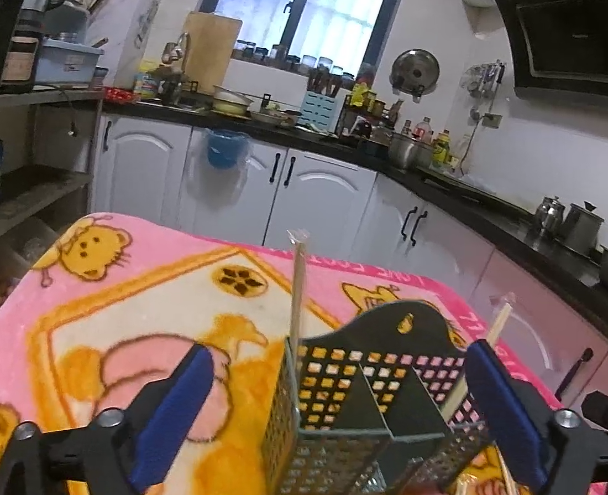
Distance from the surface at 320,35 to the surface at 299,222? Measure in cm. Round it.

Just about 121 cm.

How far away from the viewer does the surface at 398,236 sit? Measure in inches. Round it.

It's about 47 in away.

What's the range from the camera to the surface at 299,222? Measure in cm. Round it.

It's about 151 cm away.

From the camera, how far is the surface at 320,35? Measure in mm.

That's 1781 mm.

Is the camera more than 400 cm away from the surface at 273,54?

no

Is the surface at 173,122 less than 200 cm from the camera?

yes

